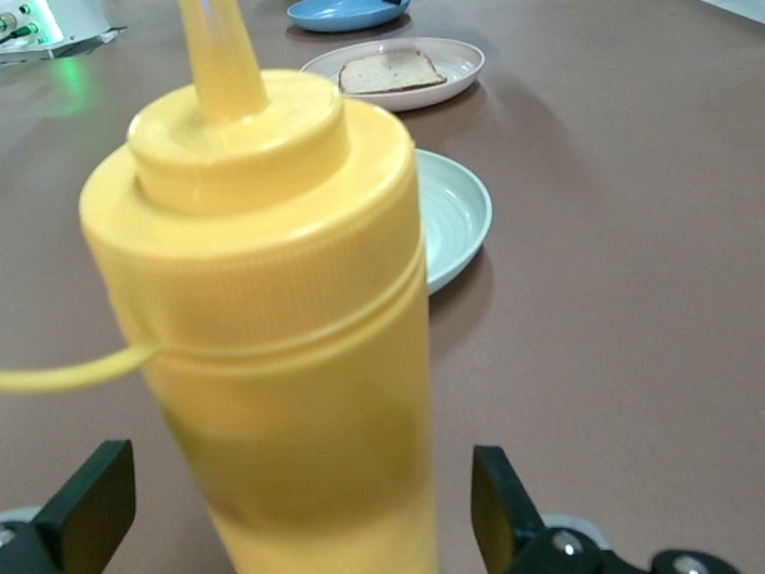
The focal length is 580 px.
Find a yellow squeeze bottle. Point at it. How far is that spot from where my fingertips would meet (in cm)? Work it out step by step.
Where the fingertips would meet: at (308, 458), depth ≈ 16.4 cm
Yellow squeeze bottle: at (251, 223), depth ≈ 8.6 cm
Forward = object depth - fingertip depth = 8.6 - 16.4 = -7.8 cm
Right of the fingertips ≈ -0.3 cm
Down from the fingertips ≈ -6.4 cm
Total distance = √(forward² + right² + down²) = √((-7.8)² + (-0.3)² + (-6.4)²) = 10.1 cm
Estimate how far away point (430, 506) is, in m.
0.154
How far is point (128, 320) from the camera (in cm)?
9.7
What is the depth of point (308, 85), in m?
0.105
